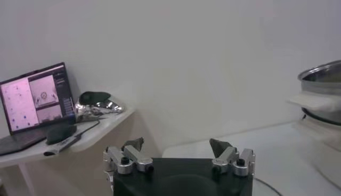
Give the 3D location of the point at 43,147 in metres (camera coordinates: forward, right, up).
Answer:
(0.465, -0.343, -0.131)

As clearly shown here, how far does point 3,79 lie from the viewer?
807 mm

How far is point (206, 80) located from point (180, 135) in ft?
0.829

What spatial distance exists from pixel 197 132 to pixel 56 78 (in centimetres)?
63.7

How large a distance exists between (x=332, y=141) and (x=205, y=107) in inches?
16.79

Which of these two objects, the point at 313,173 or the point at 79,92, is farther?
the point at 79,92

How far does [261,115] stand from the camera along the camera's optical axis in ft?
2.216

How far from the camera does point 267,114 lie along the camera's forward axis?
2.206 feet

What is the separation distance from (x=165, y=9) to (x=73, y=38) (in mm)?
398

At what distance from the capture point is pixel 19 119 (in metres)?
0.788

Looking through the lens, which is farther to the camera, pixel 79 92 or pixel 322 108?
pixel 79 92

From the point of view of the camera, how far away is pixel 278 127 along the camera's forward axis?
648mm

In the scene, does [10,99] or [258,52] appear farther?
[10,99]

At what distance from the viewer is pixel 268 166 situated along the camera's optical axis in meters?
0.463

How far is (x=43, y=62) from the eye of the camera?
760 millimetres

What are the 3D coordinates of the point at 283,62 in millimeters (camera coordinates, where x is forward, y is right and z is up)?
(628, 406, 133)

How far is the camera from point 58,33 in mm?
724

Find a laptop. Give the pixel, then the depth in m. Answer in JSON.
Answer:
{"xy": [37, 95], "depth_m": 0.760}
